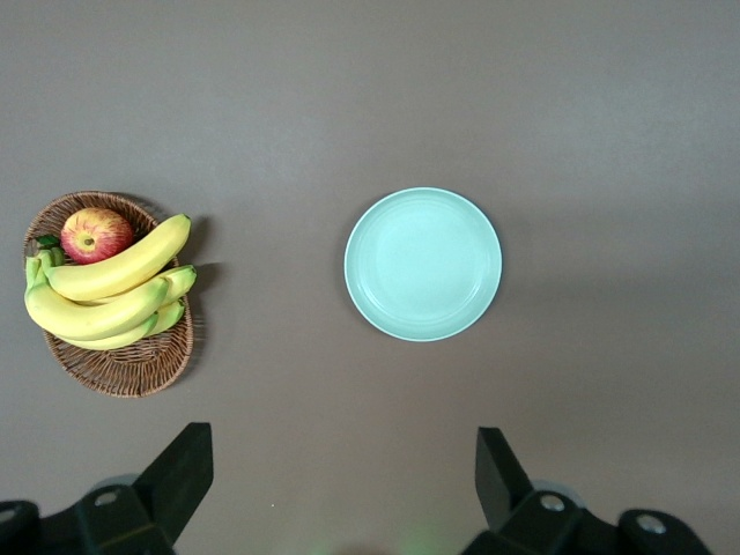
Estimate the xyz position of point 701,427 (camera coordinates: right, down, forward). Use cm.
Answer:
(46.4, 20.5, 62.9)

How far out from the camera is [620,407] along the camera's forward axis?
62.7cm

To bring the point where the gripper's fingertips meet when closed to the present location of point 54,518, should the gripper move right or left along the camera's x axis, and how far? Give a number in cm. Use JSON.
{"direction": "left", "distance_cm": 6.5}

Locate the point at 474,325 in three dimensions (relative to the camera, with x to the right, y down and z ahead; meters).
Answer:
(0.137, 0.058, 0.608)

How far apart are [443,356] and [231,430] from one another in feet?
1.072

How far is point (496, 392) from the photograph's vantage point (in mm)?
629

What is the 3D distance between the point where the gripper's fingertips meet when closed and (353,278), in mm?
423

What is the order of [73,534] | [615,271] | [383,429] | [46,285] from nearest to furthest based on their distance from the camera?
[73,534] → [46,285] → [615,271] → [383,429]

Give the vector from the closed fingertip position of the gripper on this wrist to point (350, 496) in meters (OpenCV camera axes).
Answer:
(-0.024, 0.261, 0.509)

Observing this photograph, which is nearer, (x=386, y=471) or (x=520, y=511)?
(x=520, y=511)

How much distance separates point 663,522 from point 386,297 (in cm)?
50.5

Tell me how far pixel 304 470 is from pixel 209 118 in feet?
1.664

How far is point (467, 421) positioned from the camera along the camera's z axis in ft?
2.098

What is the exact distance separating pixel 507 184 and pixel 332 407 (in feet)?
1.270

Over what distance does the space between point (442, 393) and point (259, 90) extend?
467 millimetres

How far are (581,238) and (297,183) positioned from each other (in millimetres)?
373

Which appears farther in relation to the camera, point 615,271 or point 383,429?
point 383,429

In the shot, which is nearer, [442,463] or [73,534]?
[73,534]

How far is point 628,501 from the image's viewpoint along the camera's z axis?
2.160ft

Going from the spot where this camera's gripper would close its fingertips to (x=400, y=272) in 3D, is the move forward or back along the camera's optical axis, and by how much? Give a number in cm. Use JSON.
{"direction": "forward", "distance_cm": 42.6}

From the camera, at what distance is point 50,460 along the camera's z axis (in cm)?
67.3

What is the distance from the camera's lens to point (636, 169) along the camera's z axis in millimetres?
559

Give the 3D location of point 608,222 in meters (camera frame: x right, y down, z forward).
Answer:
(0.303, -0.077, 0.574)

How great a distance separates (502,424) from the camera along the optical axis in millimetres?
639

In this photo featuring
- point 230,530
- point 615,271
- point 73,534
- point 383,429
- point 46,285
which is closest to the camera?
point 73,534

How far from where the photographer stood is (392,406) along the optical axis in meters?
0.638

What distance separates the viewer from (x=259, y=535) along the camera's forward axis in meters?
0.693
